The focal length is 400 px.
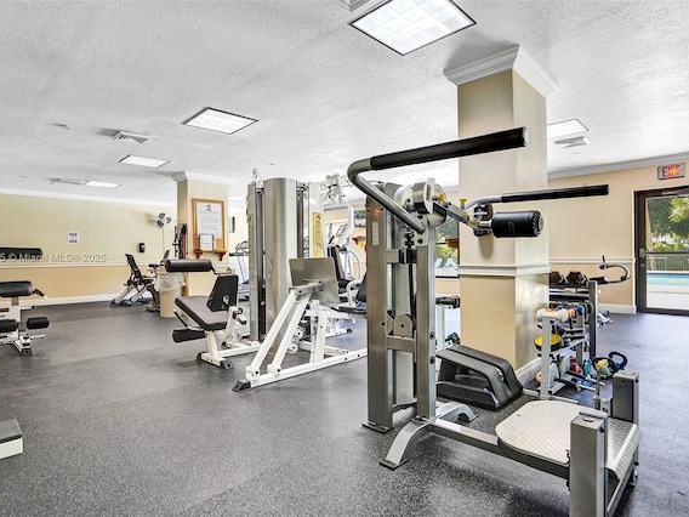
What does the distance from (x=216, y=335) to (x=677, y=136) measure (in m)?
5.92

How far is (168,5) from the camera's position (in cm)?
229

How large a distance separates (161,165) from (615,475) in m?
6.53

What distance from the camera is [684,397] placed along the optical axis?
9.12 feet

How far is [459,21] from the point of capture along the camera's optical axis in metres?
2.50

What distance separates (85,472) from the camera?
190cm

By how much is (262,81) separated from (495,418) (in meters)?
3.06

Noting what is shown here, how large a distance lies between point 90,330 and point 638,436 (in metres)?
6.24

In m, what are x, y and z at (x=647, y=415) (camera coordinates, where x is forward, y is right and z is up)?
(2.50, 1.86, -0.96)

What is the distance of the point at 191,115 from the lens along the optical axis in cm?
412

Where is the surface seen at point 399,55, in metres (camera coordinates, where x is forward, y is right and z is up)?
(2.92, 0.40, 1.47)

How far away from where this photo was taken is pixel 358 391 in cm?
302

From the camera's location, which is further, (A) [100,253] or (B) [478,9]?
(A) [100,253]

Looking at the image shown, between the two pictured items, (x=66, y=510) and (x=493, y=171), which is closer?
(x=66, y=510)

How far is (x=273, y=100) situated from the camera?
374cm

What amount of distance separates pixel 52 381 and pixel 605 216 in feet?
25.4

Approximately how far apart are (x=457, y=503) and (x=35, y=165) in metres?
7.27

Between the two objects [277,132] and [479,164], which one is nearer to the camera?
[479,164]

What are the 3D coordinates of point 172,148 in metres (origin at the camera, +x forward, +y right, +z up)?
(5.30, -2.28, 1.46)

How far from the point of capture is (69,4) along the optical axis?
7.37 ft

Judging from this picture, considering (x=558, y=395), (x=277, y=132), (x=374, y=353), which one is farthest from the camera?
(x=277, y=132)

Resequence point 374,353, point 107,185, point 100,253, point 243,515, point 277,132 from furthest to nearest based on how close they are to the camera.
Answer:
point 100,253
point 107,185
point 277,132
point 374,353
point 243,515

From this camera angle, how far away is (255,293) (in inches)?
163
